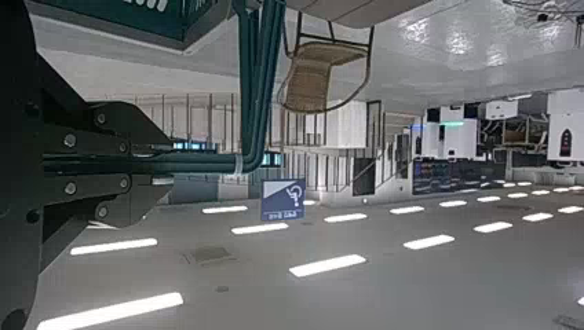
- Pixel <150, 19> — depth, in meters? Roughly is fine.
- Approximately 0.37 m.
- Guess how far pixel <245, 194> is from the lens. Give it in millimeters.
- Approximately 8677 mm.
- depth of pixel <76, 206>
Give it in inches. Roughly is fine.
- Approximately 5 in.
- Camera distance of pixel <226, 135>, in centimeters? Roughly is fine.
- Approximately 539 cm.
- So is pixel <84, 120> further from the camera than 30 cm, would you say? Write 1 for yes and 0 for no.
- 0
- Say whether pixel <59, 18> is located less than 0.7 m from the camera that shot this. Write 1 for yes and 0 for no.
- 1
